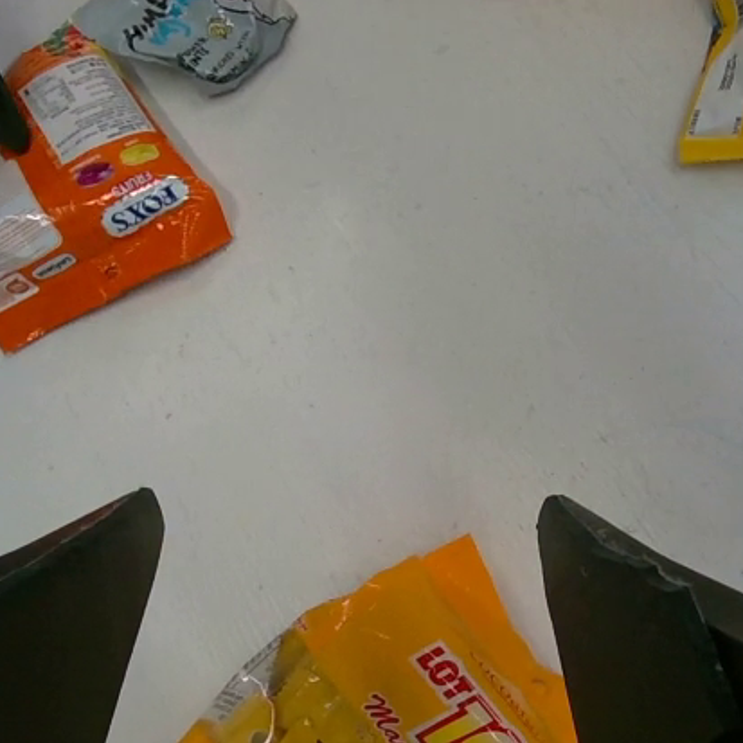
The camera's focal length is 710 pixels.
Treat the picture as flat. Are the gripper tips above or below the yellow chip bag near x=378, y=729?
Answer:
above
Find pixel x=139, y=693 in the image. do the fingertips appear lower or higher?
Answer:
higher
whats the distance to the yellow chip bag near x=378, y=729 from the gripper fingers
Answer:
12.5 cm
